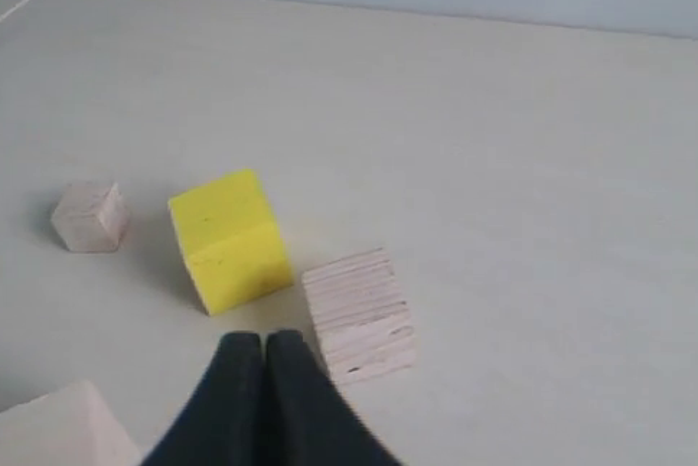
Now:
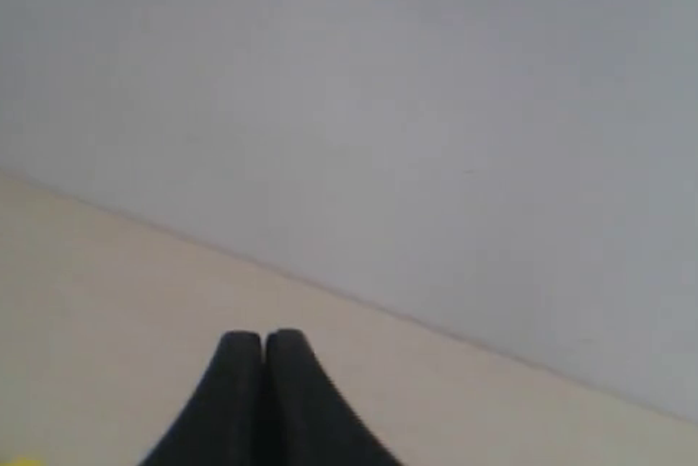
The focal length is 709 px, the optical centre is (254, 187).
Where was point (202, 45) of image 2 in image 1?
out of view
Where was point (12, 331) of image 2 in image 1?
[211, 104]
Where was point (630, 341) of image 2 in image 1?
out of view
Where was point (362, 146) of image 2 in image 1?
out of view
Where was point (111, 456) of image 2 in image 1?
[321, 180]
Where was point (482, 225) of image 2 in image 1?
out of view
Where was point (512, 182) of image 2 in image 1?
out of view
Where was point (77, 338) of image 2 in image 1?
[270, 101]
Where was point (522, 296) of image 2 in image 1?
out of view
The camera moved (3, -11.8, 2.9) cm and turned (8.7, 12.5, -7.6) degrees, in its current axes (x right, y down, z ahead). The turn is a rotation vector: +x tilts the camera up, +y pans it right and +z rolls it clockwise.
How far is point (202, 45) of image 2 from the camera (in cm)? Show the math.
In image 1: out of view, so can't triangulate
Depth ≈ 59.0 cm
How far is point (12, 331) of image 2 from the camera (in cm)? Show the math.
In image 1: (211, 104)
Lens distortion: small
Corrected for the turn = (211, 104) rotated by (-8.7, -12.5, 7.6) degrees = (57, 195)
Parallax in y = 195 - 331 = -136 px
Pixels from centre = 195 - 187 = 8 px
Depth = (focal length × move down - pixels from centre × move ahead) / parallax = (709 × (-11.8) - 8 × 2.9) / (-136) = (-8366.2 - 23.2) / (-136) = -8389.4 / (-136) = 61.7 cm
